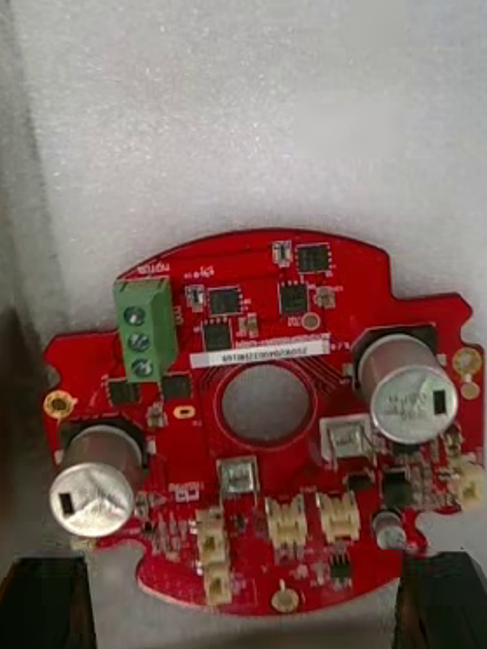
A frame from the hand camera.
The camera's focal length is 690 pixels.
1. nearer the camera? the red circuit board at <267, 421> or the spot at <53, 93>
the spot at <53, 93>
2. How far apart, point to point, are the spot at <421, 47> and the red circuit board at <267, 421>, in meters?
around 0.081 m
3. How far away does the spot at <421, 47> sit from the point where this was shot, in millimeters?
around 117 mm
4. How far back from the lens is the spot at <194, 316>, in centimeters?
around 13.6 cm
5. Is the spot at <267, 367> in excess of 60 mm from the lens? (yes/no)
yes
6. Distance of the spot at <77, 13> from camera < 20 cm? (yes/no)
yes
